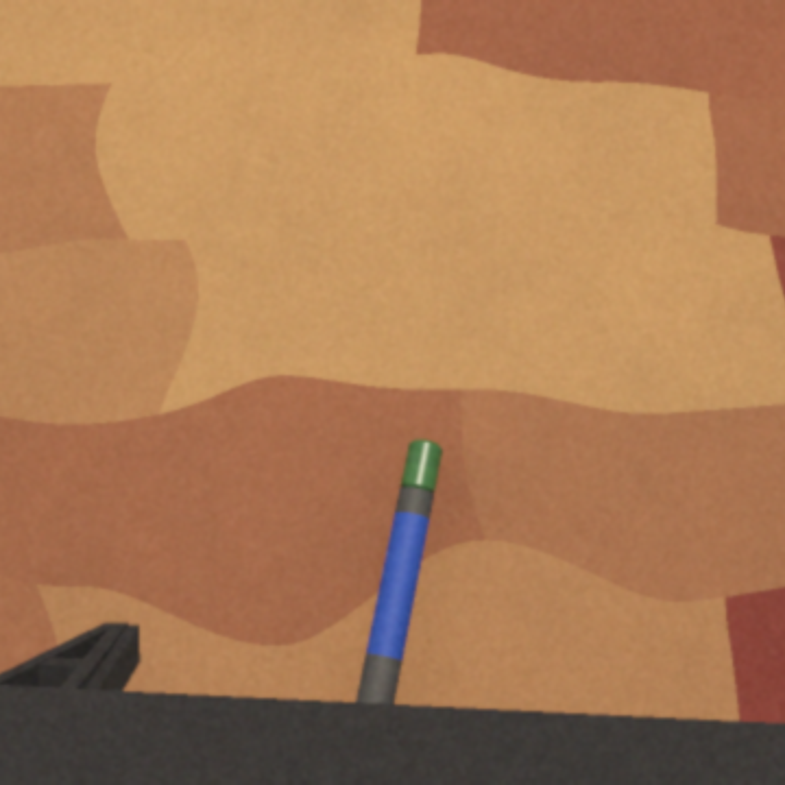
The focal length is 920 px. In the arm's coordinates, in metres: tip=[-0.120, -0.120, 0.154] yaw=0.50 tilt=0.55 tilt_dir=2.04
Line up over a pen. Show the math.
Pen: pixel (400, 574)
Spot straight below the gripper: (426, 683)
Offset right in the picture ~ -0.007 m
Offset up in the picture ~ 0.024 m
Picture right, in the arm's axes = (cos(yaw), sin(yaw)) = (cos(0.50), sin(0.50)) = (0.878, 0.479)
Picture up, in the arm's axes = (-sin(yaw), cos(yaw)) = (-0.479, 0.878)
Move = offset right * picture right + offset up * picture up = -0.007 * (0.878, 0.479) + 0.024 * (-0.479, 0.878) = (-0.018, 0.018) m
New position = tip + move = (-0.120, -0.120) + (-0.018, 0.018) = (-0.138, -0.102) m
Length of the move = sqrt((-0.018)**2 + 0.018**2) = 0.025 m
Already lined up (within 0.02 m)? 0.025 >= 0.02, so no
